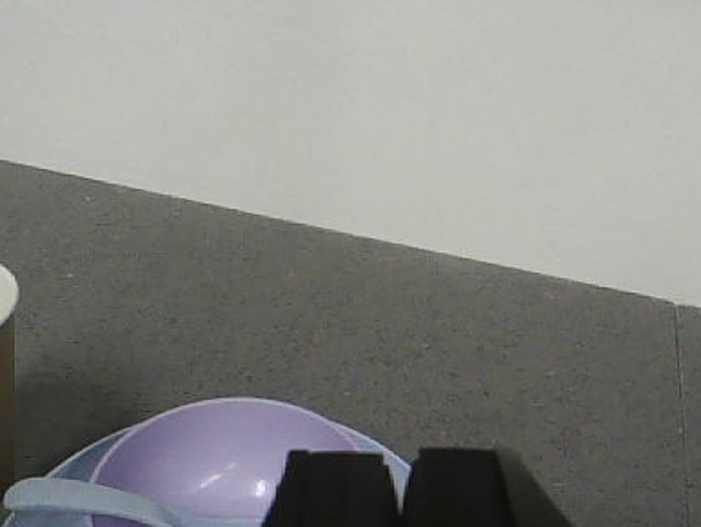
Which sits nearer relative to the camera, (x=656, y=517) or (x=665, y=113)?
(x=656, y=517)

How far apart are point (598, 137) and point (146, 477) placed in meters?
0.42

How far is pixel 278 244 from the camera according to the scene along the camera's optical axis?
29.77 inches

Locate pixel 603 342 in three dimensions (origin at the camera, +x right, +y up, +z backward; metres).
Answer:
(0.189, -0.059, -0.663)

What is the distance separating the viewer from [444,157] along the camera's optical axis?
72.6 cm

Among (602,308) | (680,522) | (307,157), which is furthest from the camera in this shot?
(307,157)

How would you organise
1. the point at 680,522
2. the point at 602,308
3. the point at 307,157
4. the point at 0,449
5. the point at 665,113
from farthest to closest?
the point at 307,157 → the point at 602,308 → the point at 665,113 → the point at 680,522 → the point at 0,449

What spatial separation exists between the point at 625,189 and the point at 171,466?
41.4 centimetres

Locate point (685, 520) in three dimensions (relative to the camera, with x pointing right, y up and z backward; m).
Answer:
(0.194, -0.149, -0.511)

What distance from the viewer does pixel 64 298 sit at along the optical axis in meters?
0.66

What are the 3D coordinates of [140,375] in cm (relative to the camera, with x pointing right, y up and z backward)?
(-13.6, -7.3, -59.4)

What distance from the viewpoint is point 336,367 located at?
614 millimetres

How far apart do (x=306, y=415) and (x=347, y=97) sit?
332 mm

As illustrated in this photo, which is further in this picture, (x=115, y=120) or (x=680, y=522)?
(x=115, y=120)

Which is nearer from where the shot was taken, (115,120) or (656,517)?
(656,517)

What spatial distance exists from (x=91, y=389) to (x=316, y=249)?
238mm

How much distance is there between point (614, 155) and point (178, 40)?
1.187ft

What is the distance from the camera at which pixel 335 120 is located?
2.426ft

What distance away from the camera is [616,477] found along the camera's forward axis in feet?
1.77

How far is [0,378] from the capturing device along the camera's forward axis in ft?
1.42

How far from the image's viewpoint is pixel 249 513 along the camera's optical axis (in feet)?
1.56

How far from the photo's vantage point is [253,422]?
1.573ft

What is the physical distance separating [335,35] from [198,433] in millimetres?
361
